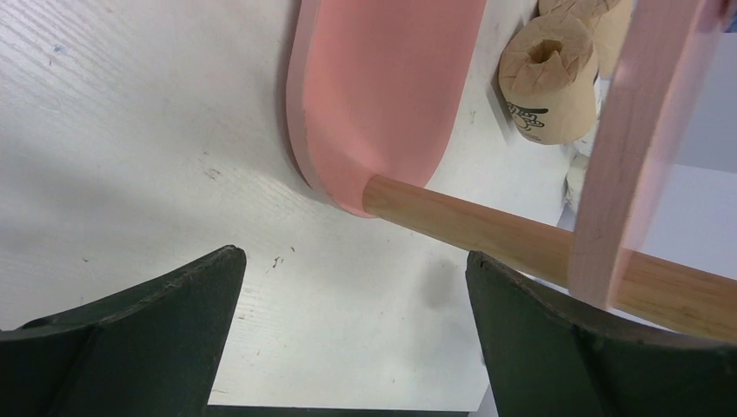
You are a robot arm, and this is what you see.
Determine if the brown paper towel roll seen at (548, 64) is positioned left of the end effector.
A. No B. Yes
A
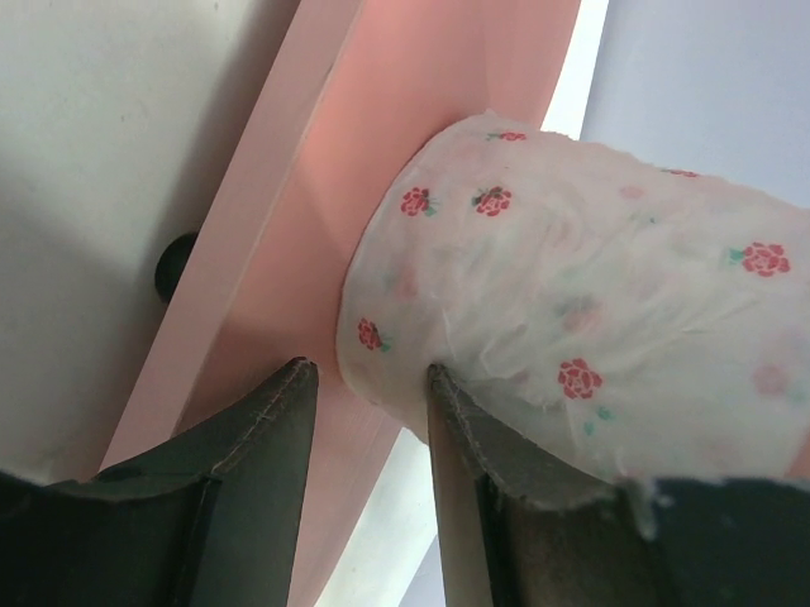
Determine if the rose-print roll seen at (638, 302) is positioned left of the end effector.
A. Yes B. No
B
